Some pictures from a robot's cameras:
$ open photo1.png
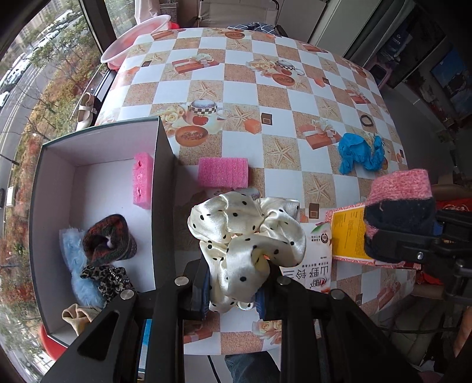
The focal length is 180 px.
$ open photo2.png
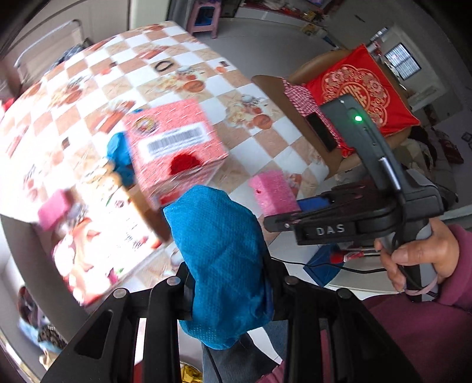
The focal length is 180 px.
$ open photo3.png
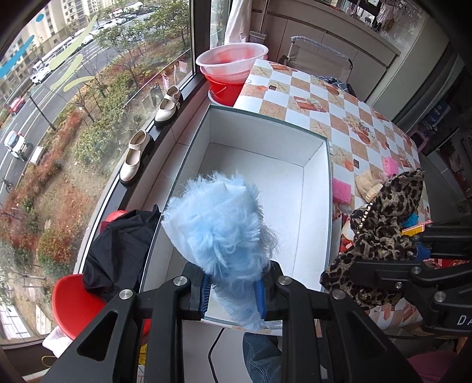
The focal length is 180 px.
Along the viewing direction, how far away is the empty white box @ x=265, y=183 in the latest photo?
Around 12.8 inches.
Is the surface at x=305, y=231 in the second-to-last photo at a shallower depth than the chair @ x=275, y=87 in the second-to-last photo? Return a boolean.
True
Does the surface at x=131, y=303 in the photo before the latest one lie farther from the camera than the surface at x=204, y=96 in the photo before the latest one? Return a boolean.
False
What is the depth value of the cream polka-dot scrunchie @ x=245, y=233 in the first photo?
Around 3.5 inches.
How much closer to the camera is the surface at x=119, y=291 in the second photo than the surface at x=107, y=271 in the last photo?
12.2 inches.
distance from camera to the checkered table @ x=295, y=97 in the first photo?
Around 12.3 inches.
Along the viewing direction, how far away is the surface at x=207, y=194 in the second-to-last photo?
Around 3.8 inches.
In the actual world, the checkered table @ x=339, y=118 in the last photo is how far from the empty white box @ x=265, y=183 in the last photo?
Around 13.9 inches.
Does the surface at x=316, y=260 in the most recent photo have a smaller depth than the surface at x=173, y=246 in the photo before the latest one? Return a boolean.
True
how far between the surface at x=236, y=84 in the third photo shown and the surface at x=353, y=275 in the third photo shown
Around 38.4 inches.
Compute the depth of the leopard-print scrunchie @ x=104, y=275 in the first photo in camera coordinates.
Around 7.0 inches.
